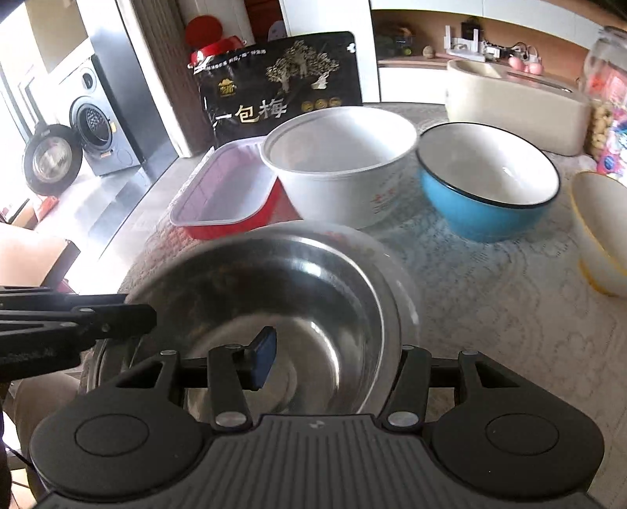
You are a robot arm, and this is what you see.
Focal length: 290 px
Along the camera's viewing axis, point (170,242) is 0.318 m out.
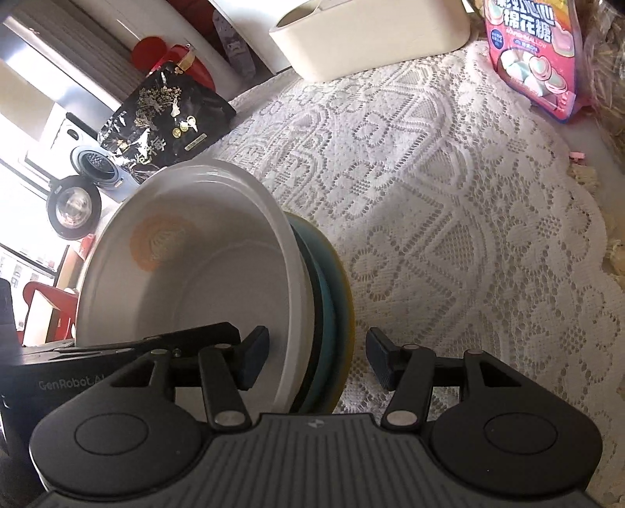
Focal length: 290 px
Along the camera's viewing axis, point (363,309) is 0.193 m out.
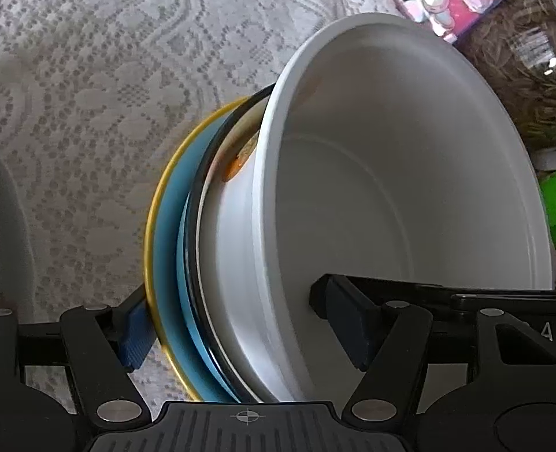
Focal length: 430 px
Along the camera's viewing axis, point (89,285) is 0.188 m out.
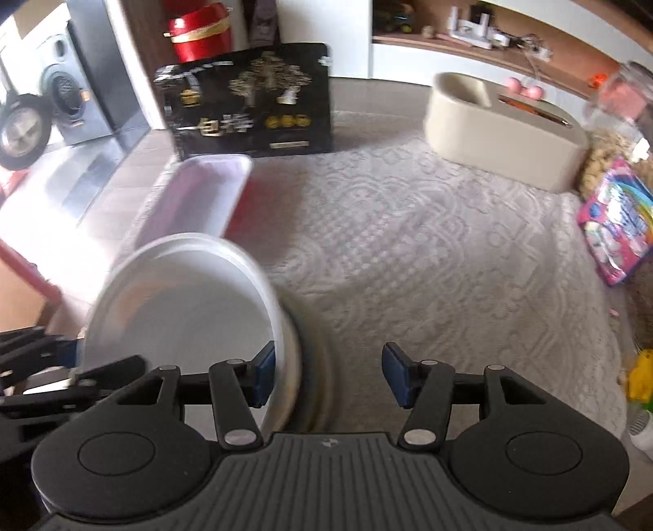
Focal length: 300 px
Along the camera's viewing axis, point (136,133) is 1.274 m out.
